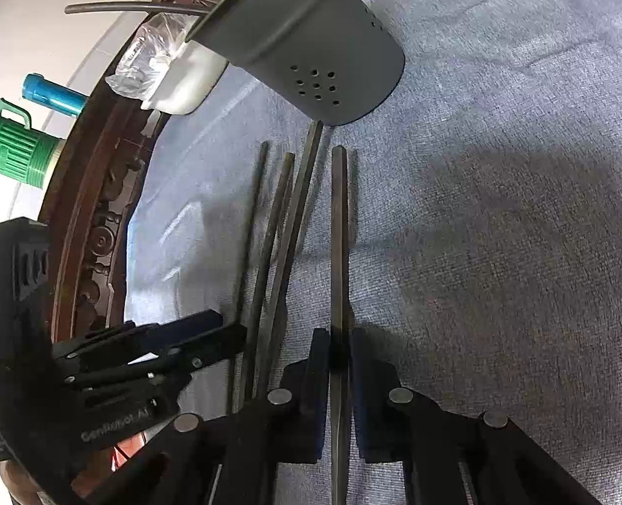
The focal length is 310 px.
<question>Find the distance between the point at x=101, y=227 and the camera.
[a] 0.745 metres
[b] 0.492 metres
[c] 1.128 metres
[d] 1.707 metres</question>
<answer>b</answer>
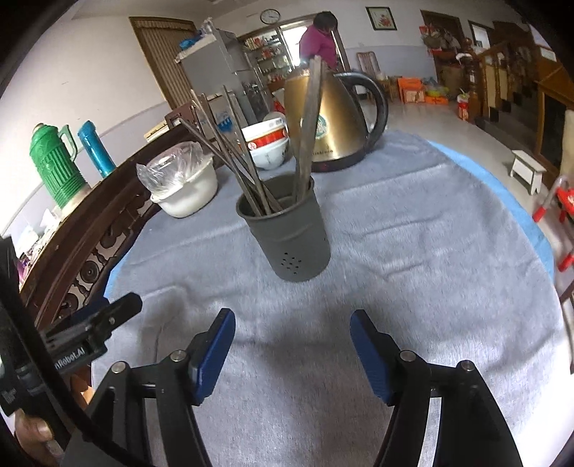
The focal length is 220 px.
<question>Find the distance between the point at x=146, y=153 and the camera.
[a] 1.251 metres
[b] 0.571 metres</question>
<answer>b</answer>
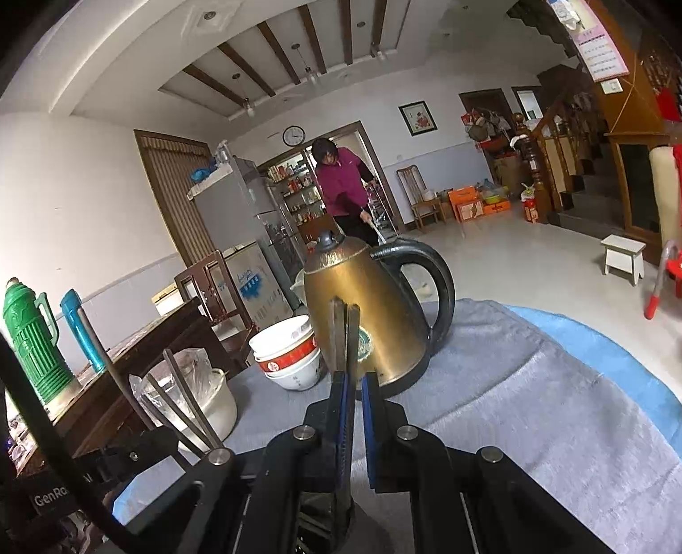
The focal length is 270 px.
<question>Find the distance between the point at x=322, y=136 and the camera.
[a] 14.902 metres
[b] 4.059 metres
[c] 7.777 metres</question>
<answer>b</answer>
